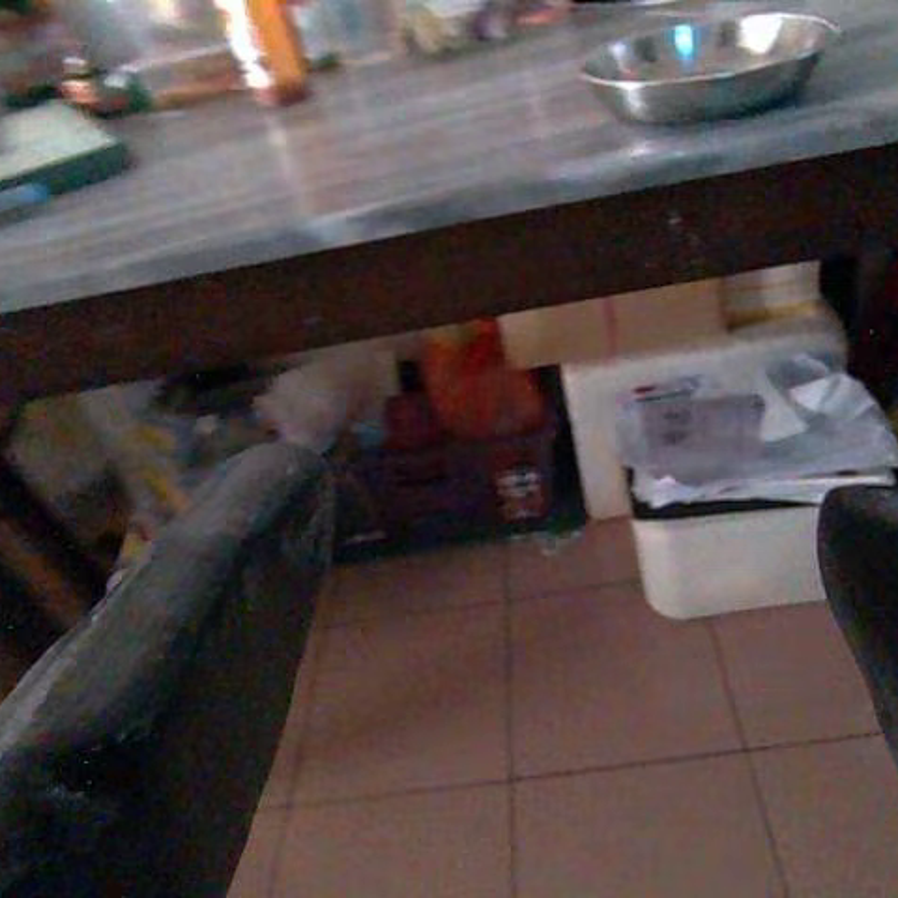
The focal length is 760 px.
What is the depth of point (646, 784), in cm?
87.5
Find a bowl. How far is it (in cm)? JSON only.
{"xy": [704, 38], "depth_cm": 49.9}
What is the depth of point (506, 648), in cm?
105.3
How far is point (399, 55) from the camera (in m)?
0.792
